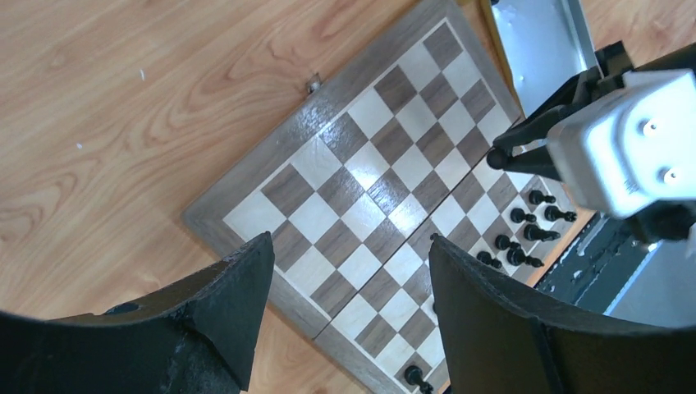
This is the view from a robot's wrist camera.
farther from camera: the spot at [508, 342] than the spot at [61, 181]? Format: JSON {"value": false}
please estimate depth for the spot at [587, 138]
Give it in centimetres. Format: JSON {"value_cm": 13.6}
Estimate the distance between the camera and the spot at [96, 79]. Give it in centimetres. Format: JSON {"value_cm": 23.9}
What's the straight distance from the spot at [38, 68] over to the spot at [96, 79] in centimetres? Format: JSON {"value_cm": 3.1}
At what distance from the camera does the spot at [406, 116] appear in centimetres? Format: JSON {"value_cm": 30.2}
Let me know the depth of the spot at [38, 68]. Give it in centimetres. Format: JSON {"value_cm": 22.6}
